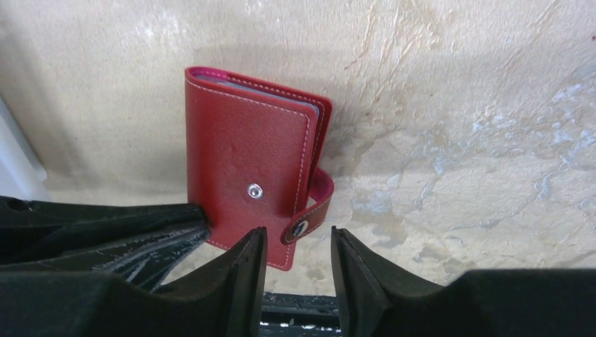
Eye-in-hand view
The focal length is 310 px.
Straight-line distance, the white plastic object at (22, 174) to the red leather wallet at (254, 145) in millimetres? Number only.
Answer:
156
